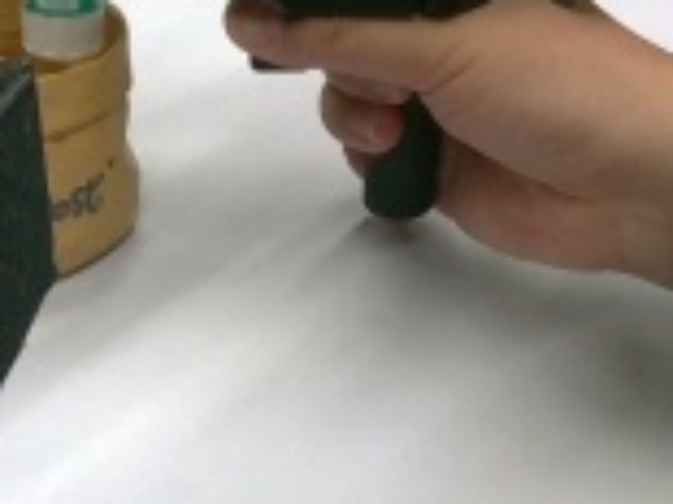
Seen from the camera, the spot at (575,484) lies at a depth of 26.4 cm.
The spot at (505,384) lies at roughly 29.0 cm from the camera.
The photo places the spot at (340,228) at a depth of 34.3 cm.
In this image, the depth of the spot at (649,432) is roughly 27.8 cm.
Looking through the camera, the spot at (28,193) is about 10.1 cm away.
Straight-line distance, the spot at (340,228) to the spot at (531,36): 12.0 cm.
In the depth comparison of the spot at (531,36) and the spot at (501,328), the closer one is the spot at (531,36).
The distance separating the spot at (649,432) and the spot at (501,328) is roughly 5.5 cm.
